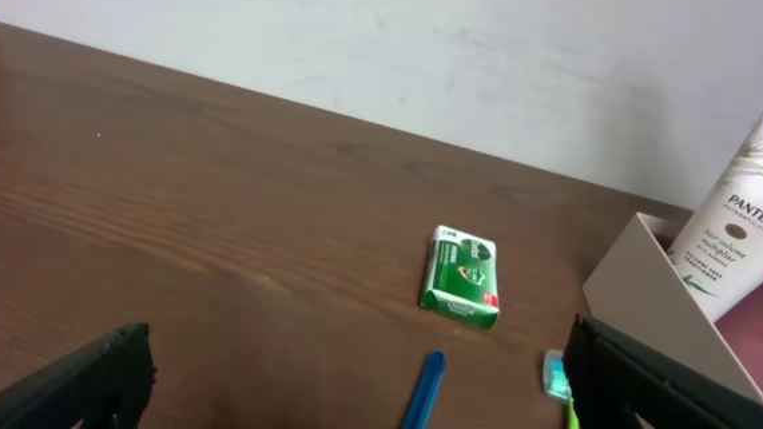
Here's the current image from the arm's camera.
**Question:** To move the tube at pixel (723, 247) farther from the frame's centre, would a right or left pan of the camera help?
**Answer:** left

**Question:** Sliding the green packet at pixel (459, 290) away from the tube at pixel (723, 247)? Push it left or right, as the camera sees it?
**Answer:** left

